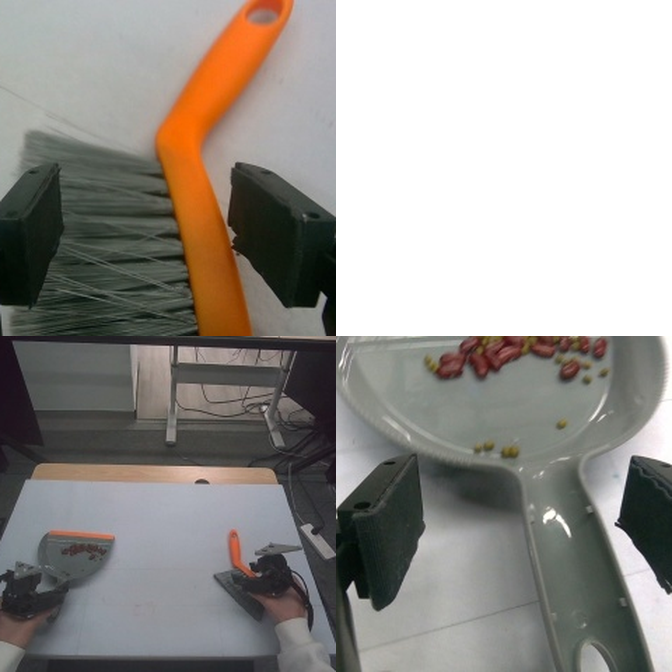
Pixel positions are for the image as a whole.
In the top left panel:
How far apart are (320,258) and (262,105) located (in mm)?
98

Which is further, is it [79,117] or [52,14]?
[52,14]

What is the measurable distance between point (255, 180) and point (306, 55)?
0.112 m

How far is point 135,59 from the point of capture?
166 millimetres

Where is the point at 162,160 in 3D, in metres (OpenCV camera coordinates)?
(-0.002, -0.003, 0.124)

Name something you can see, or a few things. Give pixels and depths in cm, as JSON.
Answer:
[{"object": "orange handle", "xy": [203, 210], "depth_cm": 10.6}, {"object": "grey bristles", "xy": [103, 231], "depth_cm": 10.8}]

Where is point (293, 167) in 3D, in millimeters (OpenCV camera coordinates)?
(53, 0, 142)

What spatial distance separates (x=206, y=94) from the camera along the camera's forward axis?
0.141 meters

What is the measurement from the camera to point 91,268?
9.9cm

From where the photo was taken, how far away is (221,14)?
18.2 cm

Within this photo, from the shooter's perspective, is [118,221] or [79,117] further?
[79,117]

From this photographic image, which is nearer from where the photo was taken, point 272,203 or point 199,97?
point 272,203

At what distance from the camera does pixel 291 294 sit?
0.243ft

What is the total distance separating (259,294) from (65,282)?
67 millimetres

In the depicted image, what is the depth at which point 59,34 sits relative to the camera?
6.85 inches

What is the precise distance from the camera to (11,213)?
0.208 ft

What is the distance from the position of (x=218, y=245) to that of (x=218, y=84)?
0.256ft

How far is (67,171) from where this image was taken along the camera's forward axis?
12.6 centimetres
